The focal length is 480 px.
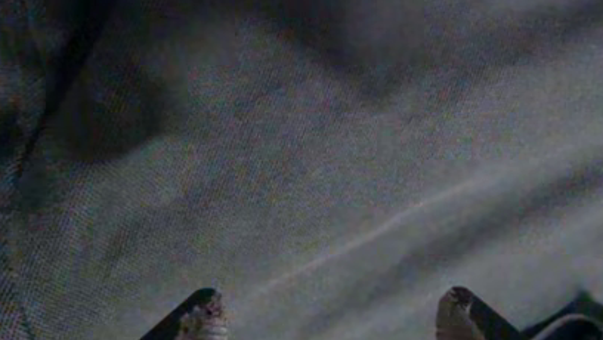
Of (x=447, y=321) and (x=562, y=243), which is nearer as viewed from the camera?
(x=447, y=321)

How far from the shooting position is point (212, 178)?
0.488ft

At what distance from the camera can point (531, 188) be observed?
164 mm

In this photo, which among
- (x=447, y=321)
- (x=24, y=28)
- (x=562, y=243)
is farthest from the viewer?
(x=562, y=243)

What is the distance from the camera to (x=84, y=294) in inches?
6.31

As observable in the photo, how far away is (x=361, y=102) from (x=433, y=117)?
2.4 cm

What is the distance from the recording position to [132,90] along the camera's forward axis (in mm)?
135

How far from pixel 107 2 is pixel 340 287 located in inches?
4.58

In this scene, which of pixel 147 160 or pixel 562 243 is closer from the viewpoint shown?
pixel 147 160

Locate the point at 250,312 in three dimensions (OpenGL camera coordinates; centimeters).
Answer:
(-1.7, -4.9, -17.1)

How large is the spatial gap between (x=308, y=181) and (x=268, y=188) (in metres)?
0.01

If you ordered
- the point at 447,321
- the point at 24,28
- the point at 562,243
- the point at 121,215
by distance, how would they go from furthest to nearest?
the point at 562,243 > the point at 121,215 > the point at 24,28 > the point at 447,321

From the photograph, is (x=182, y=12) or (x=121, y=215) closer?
(x=182, y=12)

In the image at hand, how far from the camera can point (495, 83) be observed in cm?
14.7

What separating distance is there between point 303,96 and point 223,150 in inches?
1.13

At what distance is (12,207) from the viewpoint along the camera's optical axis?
0.476 feet

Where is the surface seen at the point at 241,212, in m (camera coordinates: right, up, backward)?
(-0.019, -0.013, -0.155)

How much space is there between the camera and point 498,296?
18.3 cm

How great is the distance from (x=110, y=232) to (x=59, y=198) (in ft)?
0.06

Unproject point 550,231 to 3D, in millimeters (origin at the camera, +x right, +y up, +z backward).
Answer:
(92, -23, -173)

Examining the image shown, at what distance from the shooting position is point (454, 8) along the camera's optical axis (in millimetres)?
136

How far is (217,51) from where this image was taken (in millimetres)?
133

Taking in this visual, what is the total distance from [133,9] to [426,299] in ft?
0.45
